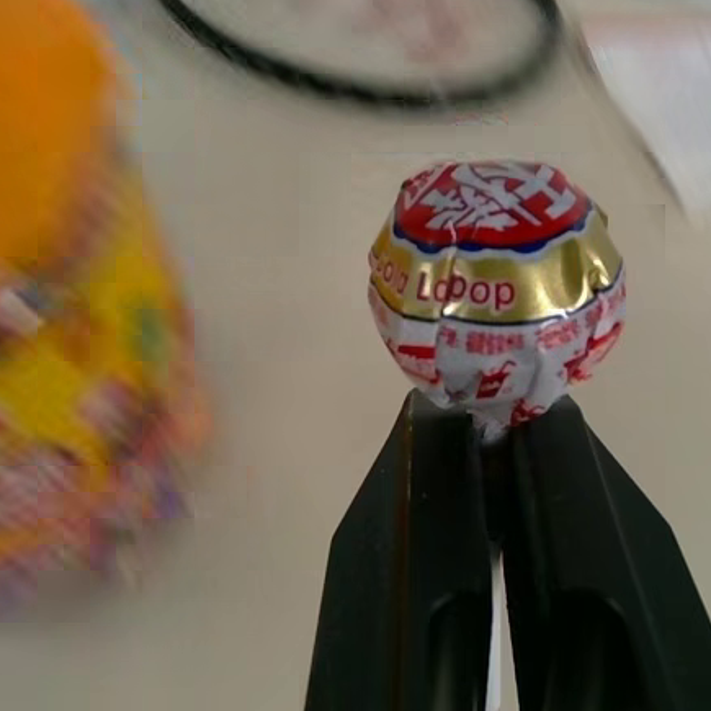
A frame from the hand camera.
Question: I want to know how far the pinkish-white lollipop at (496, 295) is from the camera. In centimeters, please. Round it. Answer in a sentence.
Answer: The pinkish-white lollipop at (496, 295) has a depth from the camera of 7 cm.

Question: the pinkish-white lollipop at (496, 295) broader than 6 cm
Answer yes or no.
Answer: no

